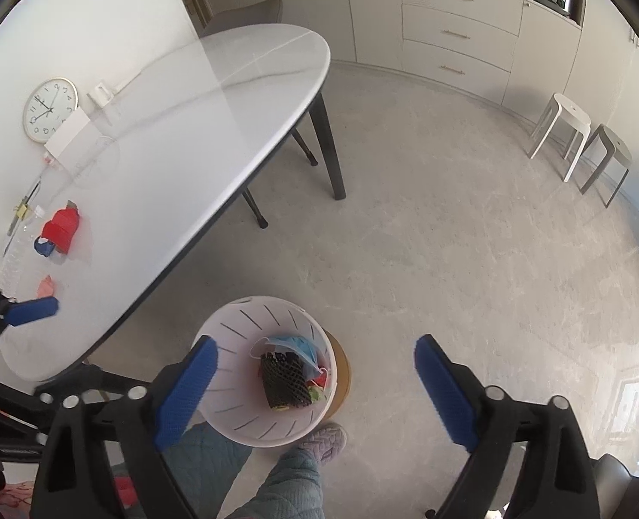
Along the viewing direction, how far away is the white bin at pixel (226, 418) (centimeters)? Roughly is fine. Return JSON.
{"value_cm": 38}
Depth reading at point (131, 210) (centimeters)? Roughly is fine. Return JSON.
{"value_cm": 27}
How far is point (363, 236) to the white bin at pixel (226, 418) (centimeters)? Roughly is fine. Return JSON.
{"value_cm": 83}
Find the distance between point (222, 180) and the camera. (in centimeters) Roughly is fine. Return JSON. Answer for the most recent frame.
{"value_cm": 25}
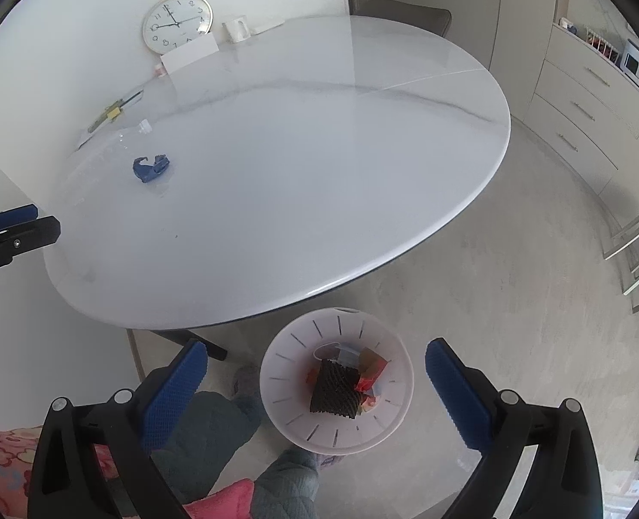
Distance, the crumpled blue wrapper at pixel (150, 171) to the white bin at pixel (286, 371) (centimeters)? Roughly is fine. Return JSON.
{"value_cm": 43}
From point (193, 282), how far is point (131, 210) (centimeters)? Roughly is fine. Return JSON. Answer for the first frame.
{"value_cm": 87}
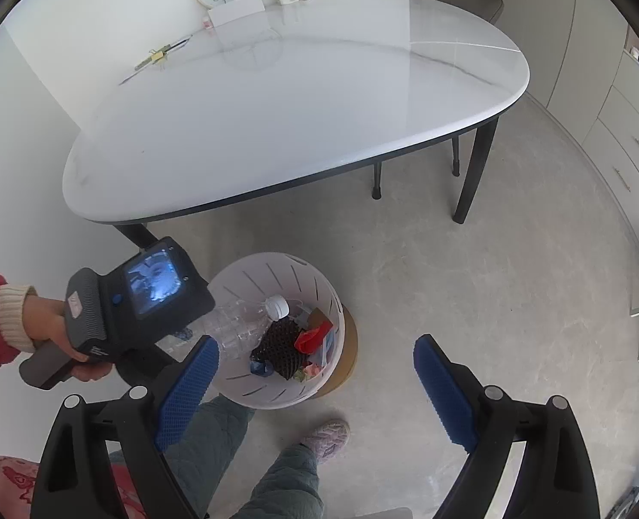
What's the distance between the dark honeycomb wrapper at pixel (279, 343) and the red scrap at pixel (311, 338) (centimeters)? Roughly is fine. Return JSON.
{"value_cm": 7}
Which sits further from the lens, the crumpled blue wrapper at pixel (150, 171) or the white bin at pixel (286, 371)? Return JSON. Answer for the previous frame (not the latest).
{"value": "white bin"}
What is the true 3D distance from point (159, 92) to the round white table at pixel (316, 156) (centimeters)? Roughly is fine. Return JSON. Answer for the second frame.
{"value_cm": 63}
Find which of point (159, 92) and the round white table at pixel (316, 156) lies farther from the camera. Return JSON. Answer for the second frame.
{"value": "point (159, 92)"}
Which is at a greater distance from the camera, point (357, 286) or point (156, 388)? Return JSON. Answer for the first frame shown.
{"value": "point (357, 286)"}
